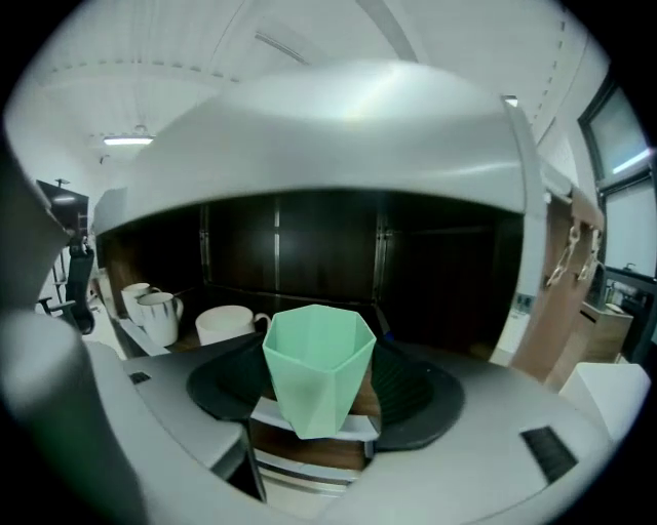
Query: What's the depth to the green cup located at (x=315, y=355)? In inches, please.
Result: 4.3 in
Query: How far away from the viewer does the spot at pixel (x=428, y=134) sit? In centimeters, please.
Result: 5.4 cm
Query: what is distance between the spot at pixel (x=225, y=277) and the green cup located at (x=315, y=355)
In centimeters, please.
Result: 62.9 cm
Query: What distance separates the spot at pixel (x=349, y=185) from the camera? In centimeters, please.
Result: 6.4 cm
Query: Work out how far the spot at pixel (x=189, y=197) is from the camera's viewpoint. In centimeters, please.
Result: 7.5 cm
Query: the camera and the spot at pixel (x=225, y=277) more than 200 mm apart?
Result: yep
